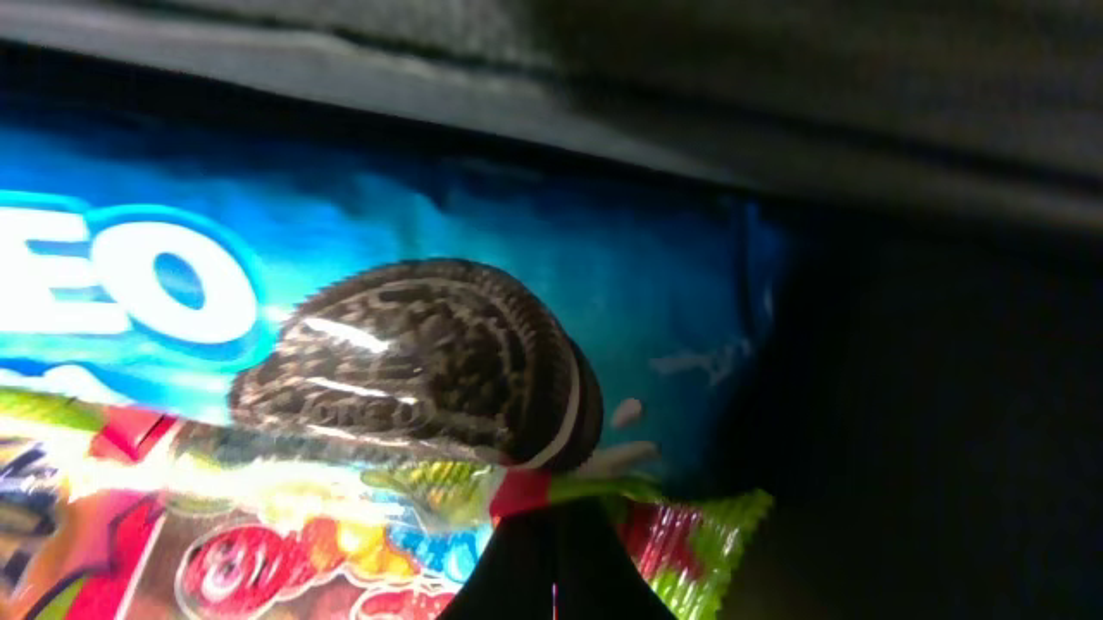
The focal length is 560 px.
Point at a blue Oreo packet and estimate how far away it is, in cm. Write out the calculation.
Location: (431, 360)
Edges: (360, 435), (399, 149)
Apparent span = sqrt((399 - 360)^2 + (435 - 149)^2) = 289 px
Actual span: about 3.6 cm
Depth = focal length * actual span / apparent span = 560 * 3.6 / 289 = 7.0 cm
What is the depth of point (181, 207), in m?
0.065
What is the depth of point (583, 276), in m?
0.074
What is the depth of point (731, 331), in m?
0.079
